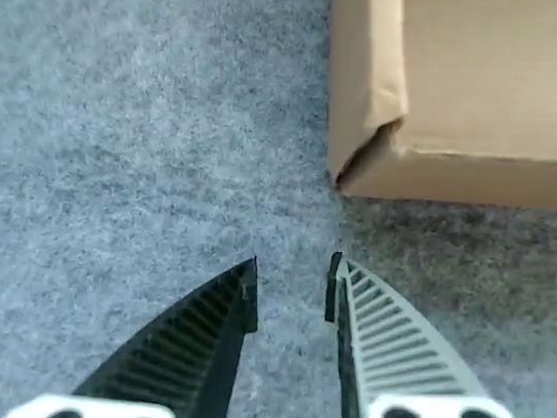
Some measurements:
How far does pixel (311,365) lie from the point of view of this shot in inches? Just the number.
5.4

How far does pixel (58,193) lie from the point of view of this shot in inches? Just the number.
5.6

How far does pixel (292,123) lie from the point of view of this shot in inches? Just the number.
5.7

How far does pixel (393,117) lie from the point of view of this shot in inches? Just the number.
3.1

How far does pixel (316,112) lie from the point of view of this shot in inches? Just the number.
5.7

